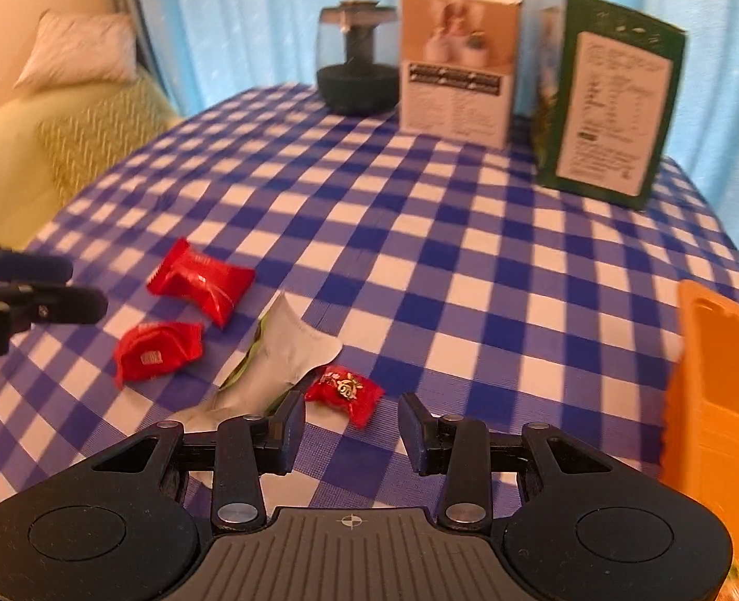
(1) Nearer to camera: the spot at pixel (347, 558), or the spot at pixel (233, 84)?
A) the spot at pixel (347, 558) B) the spot at pixel (233, 84)
Solution: A
(2) Nearer to camera: the spot at pixel (97, 114), or the spot at pixel (17, 271)?
A) the spot at pixel (97, 114) B) the spot at pixel (17, 271)
Solution: B
(3) Nearer to camera: the spot at pixel (500, 239), or the spot at pixel (199, 50)?
A) the spot at pixel (500, 239) B) the spot at pixel (199, 50)
Solution: A
(4) Please tell me the depth of the spot at pixel (659, 127) as seen from the camera.
A) 40.6 centimetres B) 27.3 centimetres
Solution: B
(5) How much distance lies between the spot at pixel (500, 239) and the spot at pixel (199, 50), point to point?
A) 122.0 centimetres B) 179.2 centimetres
Solution: A
(6) dist the spot at pixel (347, 558) to the spot at pixel (97, 114)?
A) 219.7 centimetres B) 362.9 centimetres C) 80.5 centimetres D) 133.0 centimetres
Solution: D
(7) If you measured straight from the spot at pixel (659, 127) to the spot at pixel (17, 271) with a ruler, what would you get?
A) 51.8 centimetres B) 90.9 centimetres
Solution: A
